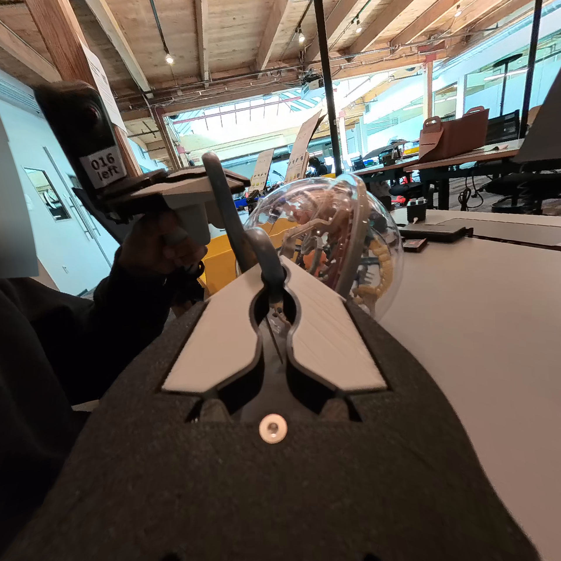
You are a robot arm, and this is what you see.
- point (8, 499) or point (278, 20) nearer to camera
Tell me briefly.
- Weighing point (8, 499) against point (278, 20) for camera distance, the nearer is point (8, 499).
- Tell me the distance from the viewpoint to point (397, 342). A rough figure will do. Tell me briefly.
- From where the picture was taken, point (397, 342) is about 79 mm away.
- Given point (271, 363) and point (460, 276), return the one closer to the camera. Tell me briefly.
- Out of point (271, 363) and point (460, 276), closest to the camera is point (271, 363).
- In this picture, how far from the camera is point (77, 31)? A rough figure will do. Tell me briefly.
- From where the picture was taken, point (77, 31) is about 1367 mm away.
